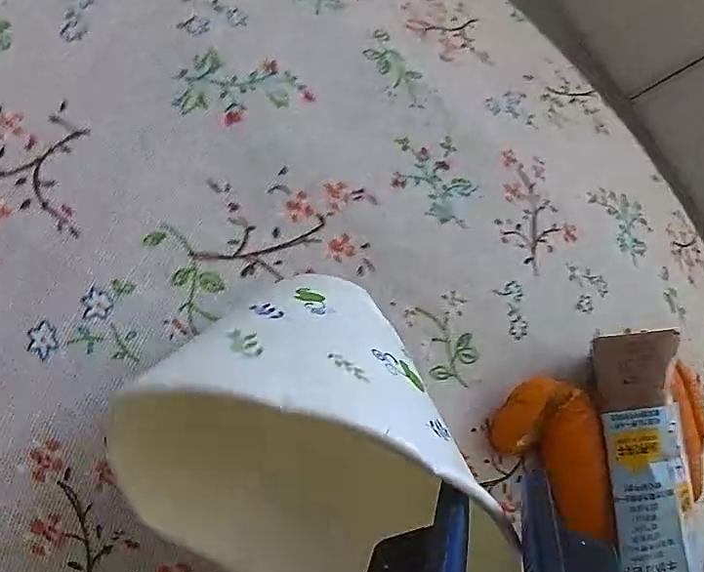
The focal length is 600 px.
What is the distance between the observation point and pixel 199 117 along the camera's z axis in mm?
195

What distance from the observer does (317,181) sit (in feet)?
0.69

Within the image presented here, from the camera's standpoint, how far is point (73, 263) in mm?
159

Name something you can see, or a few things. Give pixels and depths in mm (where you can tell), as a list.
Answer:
- paper cup (295, 444)
- milk carton (646, 475): 187 mm

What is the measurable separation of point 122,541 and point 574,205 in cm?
24.3

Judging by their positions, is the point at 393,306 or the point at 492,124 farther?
the point at 492,124

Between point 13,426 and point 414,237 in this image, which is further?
point 414,237

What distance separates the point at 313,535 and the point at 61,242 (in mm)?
106

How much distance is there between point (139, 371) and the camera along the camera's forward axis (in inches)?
6.25

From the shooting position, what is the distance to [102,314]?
158mm

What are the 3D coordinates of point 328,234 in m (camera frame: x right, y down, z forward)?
(-0.008, -0.017, 0.206)

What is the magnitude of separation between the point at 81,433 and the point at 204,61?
0.13 m

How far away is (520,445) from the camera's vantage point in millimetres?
209

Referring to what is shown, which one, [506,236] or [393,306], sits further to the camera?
[506,236]

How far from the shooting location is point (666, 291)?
11.91 inches

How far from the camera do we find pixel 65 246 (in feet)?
0.52

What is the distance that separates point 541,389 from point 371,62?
0.15m

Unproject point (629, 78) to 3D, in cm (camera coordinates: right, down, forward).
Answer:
(39.8, -32.3, 79.9)
